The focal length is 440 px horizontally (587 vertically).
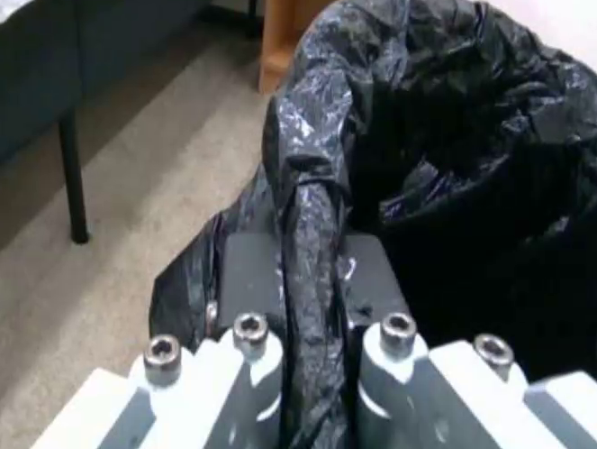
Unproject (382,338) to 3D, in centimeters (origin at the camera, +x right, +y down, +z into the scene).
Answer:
(1.7, 1.8, 9.2)

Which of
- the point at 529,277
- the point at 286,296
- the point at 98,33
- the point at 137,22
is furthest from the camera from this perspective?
the point at 137,22

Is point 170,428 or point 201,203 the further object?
point 201,203

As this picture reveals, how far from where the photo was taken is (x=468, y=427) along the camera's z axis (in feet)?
0.239

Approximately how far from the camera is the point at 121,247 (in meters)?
0.708

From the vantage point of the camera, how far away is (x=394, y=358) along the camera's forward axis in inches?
3.56

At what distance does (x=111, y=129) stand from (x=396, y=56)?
91.2 centimetres

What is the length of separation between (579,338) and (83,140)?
3.001ft

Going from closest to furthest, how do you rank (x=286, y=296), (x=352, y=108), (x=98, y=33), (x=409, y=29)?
(x=286, y=296)
(x=352, y=108)
(x=409, y=29)
(x=98, y=33)

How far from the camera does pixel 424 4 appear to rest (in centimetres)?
16.7

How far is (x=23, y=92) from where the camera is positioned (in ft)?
1.557

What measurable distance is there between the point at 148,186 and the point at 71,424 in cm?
80.7

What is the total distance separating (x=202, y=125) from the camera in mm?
1025

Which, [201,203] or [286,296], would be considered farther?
[201,203]

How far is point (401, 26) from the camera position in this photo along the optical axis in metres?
0.161

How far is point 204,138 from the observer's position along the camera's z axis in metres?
0.988

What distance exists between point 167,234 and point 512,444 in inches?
28.80

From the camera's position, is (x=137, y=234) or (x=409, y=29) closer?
(x=409, y=29)

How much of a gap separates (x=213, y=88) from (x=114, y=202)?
473 mm

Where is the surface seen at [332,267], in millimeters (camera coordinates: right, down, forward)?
(8, 8, 108)

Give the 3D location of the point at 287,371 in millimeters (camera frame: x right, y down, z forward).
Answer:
(-3, 24, 97)

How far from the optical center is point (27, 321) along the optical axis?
0.575m

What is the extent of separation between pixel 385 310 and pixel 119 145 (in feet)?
3.004
